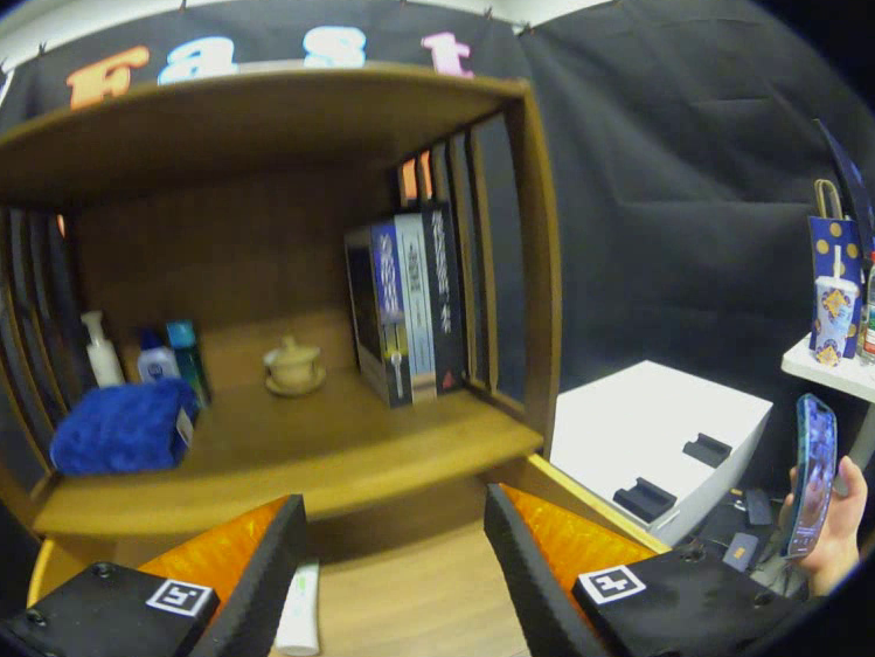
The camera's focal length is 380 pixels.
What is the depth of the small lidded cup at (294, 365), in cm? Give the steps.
Real span: about 8.6 cm
Endpoints: (264, 369), (321, 362)
Span in the image = sqrt((321 - 264)^2 + (369 - 362)^2) = 57 px
Depth = focal length * real span / span in the image = 380 * 8.6 / 57 = 57.3 cm
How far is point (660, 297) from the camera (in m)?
1.014
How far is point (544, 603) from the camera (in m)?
0.064
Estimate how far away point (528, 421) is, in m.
0.383
